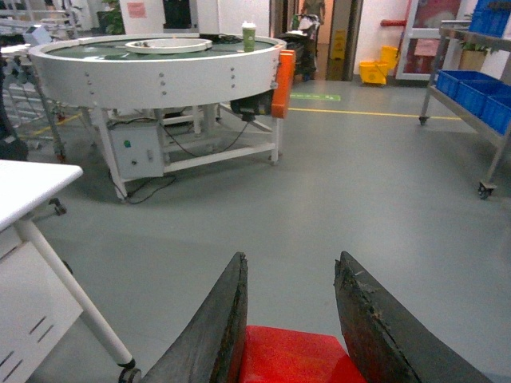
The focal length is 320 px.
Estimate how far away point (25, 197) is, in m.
0.633
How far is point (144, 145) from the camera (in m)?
1.853
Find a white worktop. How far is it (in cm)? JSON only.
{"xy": [28, 187], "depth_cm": 66.4}
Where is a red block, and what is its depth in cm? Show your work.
Pixel: (291, 361)
Edges: (243, 354), (347, 354)
Apparent size = 347 - 243 = 104 px
Actual size ≈ 2.6 cm
Depth = focal length * actual size / apparent size = 320 * 2.6 / 104 = 8.0 cm
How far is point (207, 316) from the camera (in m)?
0.071
